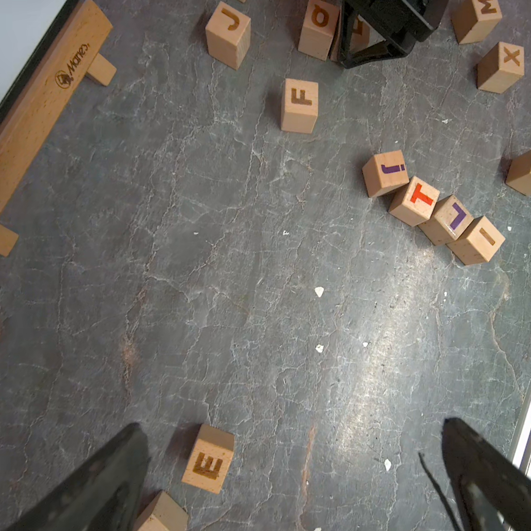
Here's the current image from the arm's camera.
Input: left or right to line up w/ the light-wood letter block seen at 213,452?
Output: left
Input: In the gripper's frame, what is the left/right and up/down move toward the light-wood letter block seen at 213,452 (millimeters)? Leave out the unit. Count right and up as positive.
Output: [-60, -128]
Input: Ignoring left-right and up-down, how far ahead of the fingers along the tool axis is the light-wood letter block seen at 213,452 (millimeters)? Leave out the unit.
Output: 78
